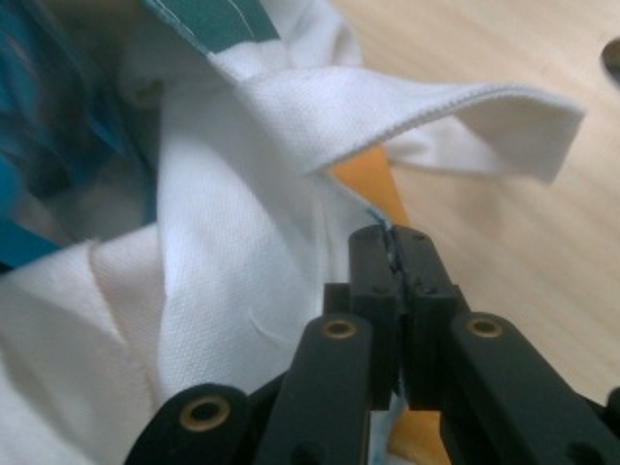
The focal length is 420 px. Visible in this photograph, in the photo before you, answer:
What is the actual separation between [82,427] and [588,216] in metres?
0.183

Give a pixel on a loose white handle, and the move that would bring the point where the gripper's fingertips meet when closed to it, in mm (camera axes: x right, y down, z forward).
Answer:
(440, 111), offset (11, -34, -19)

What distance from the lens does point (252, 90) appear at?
11.9 cm

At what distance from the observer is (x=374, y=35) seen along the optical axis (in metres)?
0.206

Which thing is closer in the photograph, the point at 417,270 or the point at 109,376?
the point at 417,270

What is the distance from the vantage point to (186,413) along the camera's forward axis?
0.060 metres

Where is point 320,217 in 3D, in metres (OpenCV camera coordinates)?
(0.004, -0.005, 0.139)

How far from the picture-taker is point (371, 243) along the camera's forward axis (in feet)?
0.356

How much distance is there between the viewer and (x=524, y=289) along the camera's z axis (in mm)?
145

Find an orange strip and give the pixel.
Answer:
[367,175]

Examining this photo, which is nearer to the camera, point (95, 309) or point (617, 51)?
point (95, 309)

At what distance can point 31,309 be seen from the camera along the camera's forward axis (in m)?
0.113

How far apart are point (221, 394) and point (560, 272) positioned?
0.135 metres

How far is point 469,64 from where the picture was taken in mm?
197

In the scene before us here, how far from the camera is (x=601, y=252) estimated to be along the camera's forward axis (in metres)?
0.150

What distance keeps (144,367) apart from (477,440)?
0.292 feet

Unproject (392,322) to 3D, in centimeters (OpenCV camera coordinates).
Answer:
(1.6, 1.7, 8.0)

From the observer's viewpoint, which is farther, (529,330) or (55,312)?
(529,330)
